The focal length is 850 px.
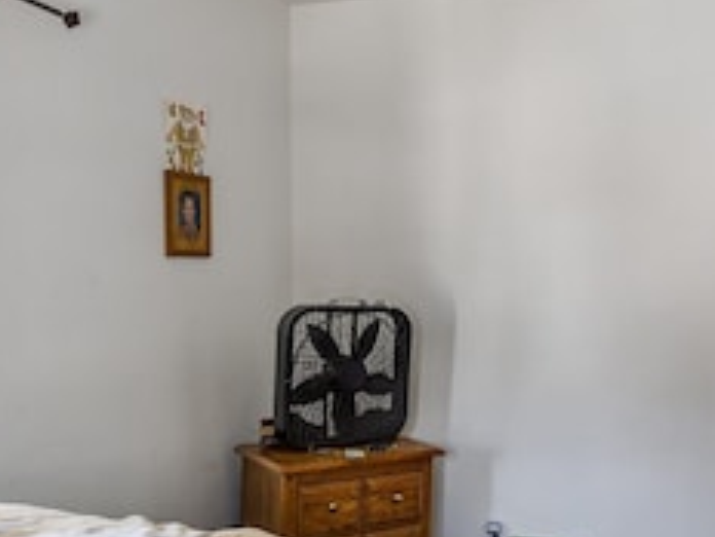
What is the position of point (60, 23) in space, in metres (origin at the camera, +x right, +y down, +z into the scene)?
(-0.82, -0.70, 2.65)

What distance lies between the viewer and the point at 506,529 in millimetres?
3350

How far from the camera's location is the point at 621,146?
10.4 feet

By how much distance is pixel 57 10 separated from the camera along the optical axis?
8.62 ft

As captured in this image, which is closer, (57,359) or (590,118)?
(57,359)

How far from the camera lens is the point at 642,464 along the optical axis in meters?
3.12

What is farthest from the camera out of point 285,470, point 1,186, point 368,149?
point 368,149

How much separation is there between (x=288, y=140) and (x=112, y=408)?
1469 mm

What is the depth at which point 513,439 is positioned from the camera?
3360 millimetres

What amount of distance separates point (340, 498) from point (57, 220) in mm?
1310

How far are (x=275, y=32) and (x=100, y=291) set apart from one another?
1.50m

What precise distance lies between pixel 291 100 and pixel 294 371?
1270mm

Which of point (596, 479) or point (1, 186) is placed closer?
point (1, 186)

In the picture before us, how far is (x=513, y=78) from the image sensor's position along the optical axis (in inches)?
133

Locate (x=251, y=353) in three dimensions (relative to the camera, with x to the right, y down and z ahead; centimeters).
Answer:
(-39, 34, 350)

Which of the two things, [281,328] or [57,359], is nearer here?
[57,359]

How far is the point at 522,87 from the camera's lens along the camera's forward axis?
11.0 feet

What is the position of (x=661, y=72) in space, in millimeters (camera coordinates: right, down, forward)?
(1180, -754, 3129)

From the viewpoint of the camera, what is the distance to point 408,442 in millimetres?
3319

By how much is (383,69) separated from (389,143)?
1.04 feet

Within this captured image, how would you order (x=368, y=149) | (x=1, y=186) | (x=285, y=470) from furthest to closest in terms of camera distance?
1. (x=368, y=149)
2. (x=285, y=470)
3. (x=1, y=186)

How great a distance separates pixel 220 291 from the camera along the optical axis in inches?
131

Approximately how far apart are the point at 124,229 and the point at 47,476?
78cm
